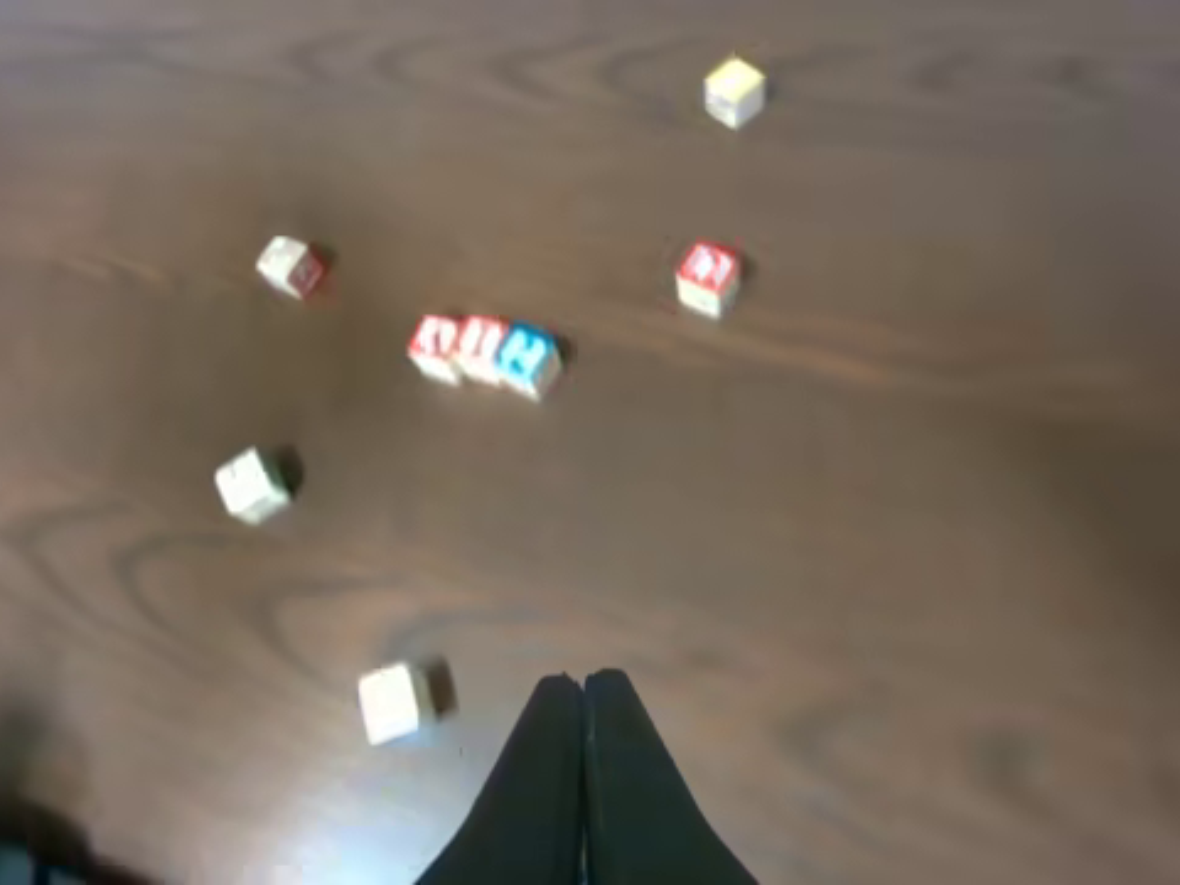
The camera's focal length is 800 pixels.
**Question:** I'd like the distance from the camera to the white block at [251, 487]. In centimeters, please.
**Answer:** 50.8cm

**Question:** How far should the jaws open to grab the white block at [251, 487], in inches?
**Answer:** 1.6in

